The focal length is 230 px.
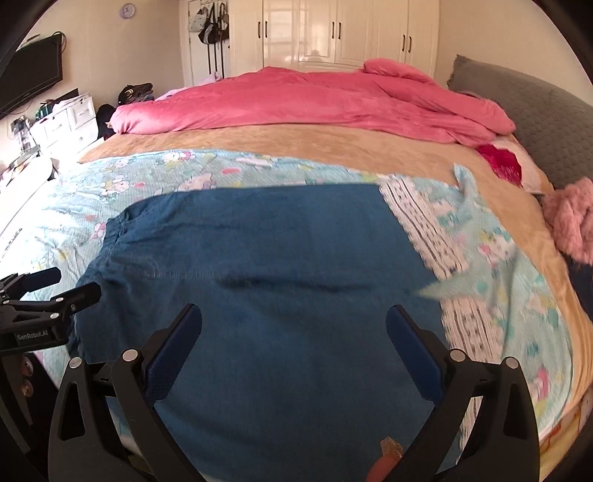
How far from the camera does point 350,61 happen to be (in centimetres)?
185.4

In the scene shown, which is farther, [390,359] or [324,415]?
[390,359]

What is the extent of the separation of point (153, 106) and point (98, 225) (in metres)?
0.639

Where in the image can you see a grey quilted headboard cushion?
(537,107)

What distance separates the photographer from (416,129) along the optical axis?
0.672 metres

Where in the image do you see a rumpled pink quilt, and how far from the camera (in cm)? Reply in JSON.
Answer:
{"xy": [303, 99], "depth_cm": 64.6}

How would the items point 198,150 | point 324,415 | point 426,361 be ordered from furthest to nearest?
1. point 198,150
2. point 324,415
3. point 426,361

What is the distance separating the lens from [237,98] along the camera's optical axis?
65.3 centimetres

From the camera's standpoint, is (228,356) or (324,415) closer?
(324,415)

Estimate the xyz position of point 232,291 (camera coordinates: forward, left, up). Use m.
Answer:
(0.211, 0.059, -0.046)

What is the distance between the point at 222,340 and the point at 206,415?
70 mm

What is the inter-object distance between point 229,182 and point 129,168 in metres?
0.354

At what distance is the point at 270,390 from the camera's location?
0.152 m

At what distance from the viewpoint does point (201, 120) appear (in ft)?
2.142

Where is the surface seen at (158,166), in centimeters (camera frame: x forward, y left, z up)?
(46.6, 33.4, 19.2)

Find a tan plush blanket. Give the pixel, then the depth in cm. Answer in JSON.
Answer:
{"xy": [297, 144], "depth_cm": 52.8}

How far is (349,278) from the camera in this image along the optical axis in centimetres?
22.8

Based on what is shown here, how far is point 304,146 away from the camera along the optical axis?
516 mm

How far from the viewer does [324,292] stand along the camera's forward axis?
0.702 ft

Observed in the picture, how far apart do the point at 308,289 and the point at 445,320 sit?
0.157m
